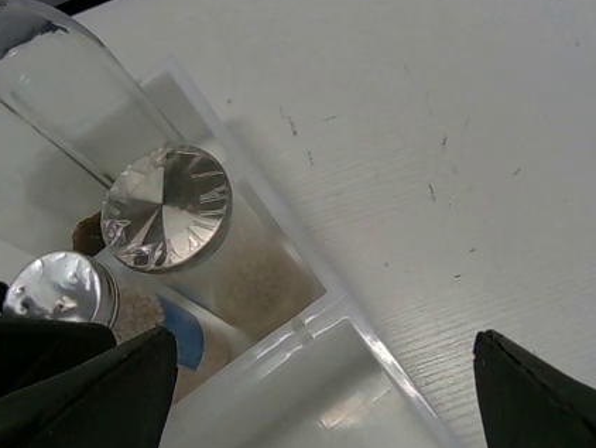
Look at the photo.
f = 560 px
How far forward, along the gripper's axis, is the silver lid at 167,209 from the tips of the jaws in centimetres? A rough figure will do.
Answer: 11 centimetres
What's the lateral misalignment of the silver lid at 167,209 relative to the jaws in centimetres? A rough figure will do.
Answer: left: 8 centimetres
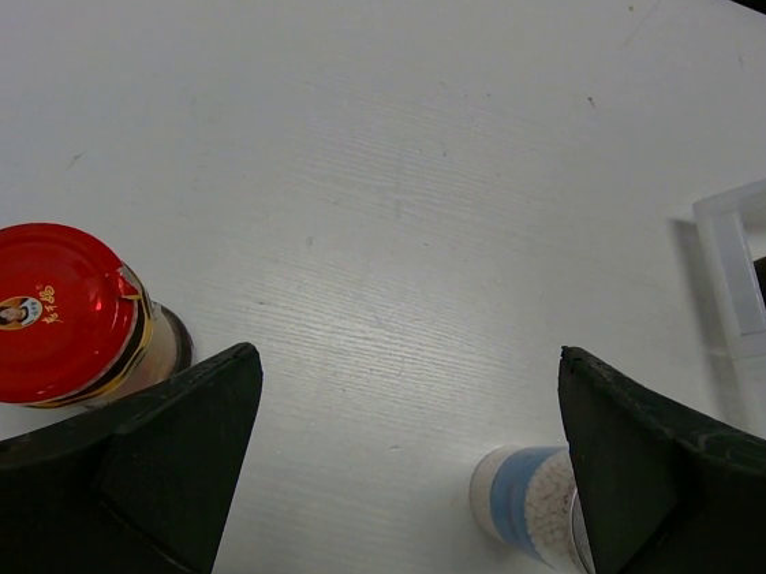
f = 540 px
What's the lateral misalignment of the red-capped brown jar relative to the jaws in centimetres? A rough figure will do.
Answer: left: 12 centimetres
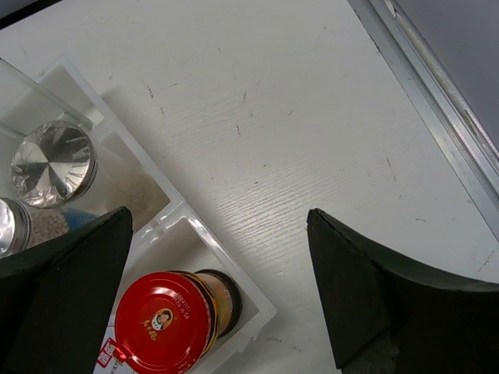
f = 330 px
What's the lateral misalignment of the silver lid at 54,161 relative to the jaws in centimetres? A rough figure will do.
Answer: left: 13 centimetres
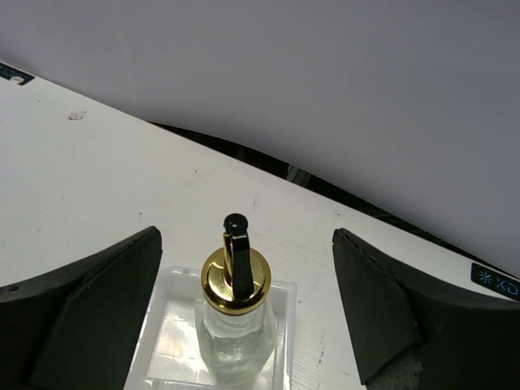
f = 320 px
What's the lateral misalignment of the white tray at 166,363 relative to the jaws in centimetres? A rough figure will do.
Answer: left: 10 centimetres
